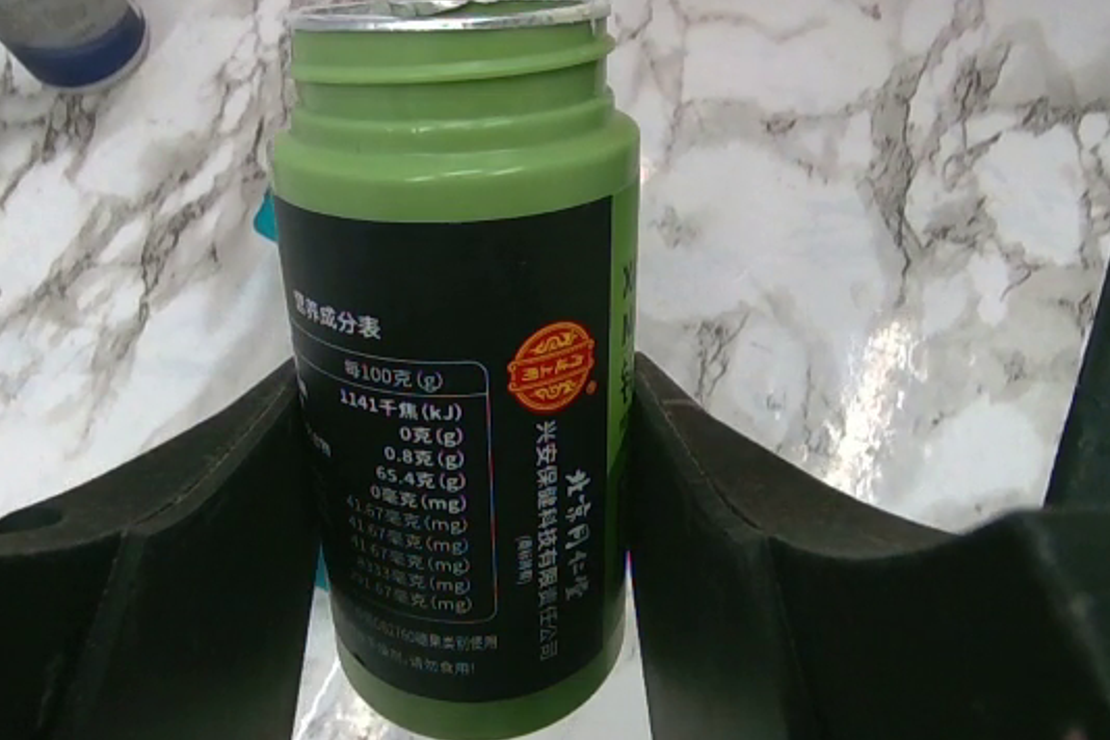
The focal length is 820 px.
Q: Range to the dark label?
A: ~9.4 cm
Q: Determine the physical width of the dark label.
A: ~4.0 cm
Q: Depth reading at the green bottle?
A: ~8.8 cm
